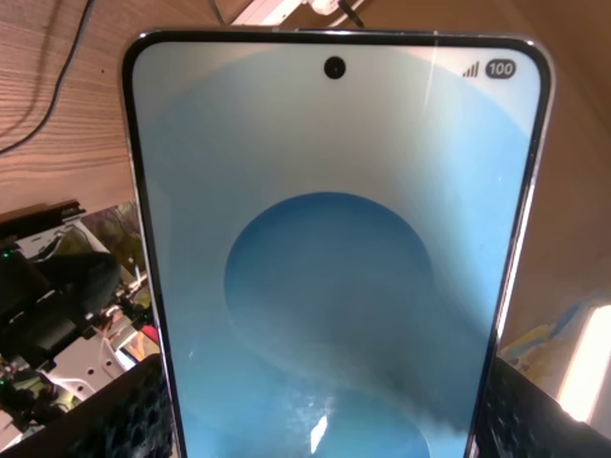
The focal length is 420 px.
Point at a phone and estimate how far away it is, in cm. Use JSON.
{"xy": [334, 146], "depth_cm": 7.2}
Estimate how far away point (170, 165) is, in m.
0.07
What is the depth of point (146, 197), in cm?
7.6
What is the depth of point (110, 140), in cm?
49.5
